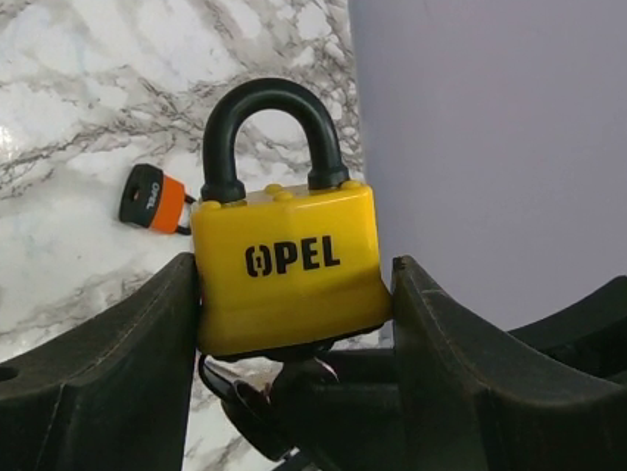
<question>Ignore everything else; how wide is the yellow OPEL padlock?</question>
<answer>4.3 centimeters</answer>
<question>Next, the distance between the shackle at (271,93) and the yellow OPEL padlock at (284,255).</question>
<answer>3.9 centimeters</answer>
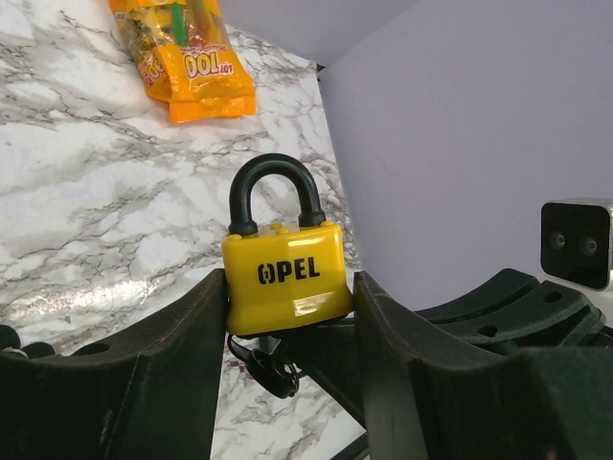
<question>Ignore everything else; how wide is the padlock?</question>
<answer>4.3 centimeters</answer>
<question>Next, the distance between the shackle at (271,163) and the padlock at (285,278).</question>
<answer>4.3 centimeters</answer>
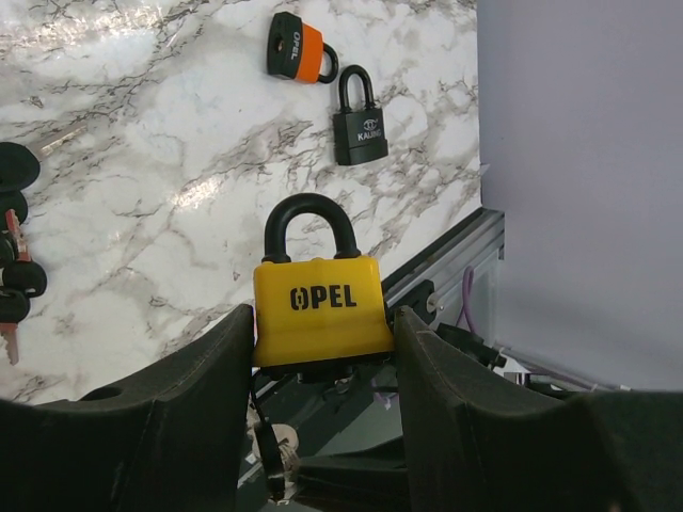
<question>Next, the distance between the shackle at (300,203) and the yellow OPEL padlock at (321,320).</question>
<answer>4.5 centimeters</answer>
